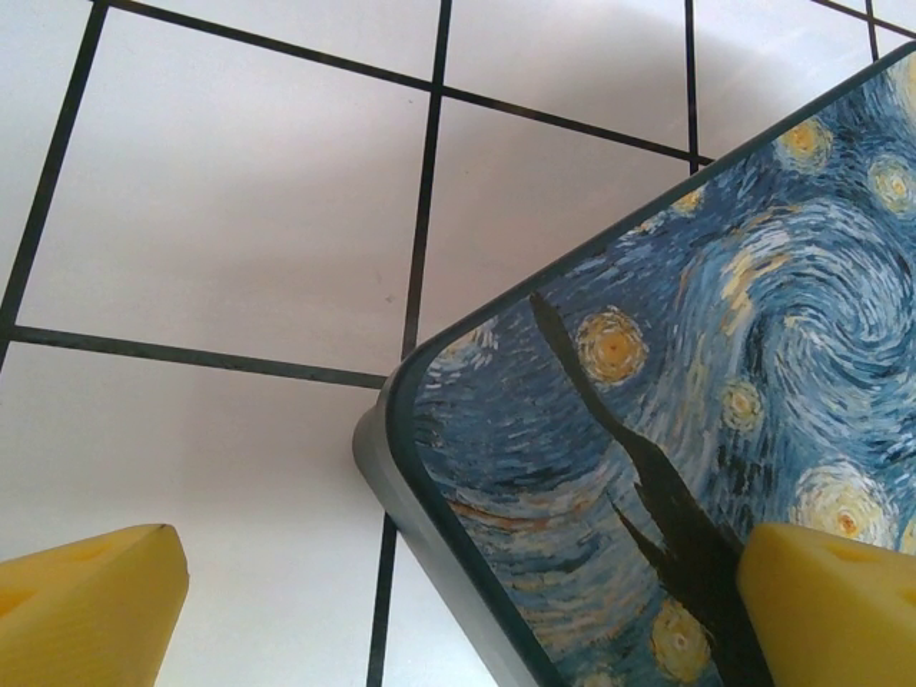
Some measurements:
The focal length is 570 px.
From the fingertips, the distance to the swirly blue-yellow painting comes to 0.052 m.
